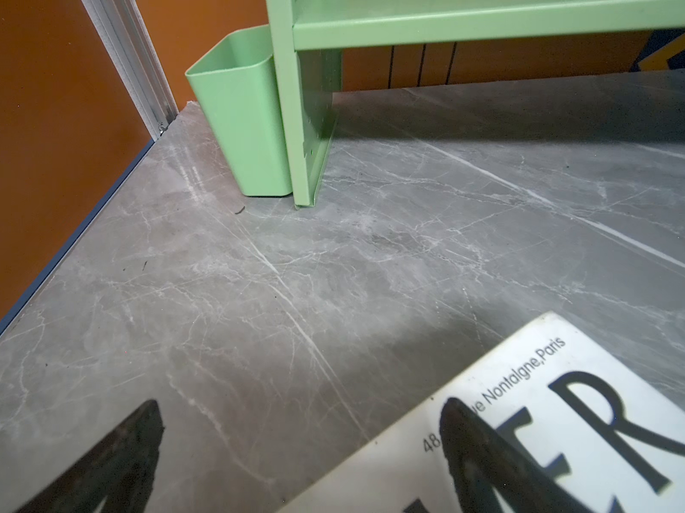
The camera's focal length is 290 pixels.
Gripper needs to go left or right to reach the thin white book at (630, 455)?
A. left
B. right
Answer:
B
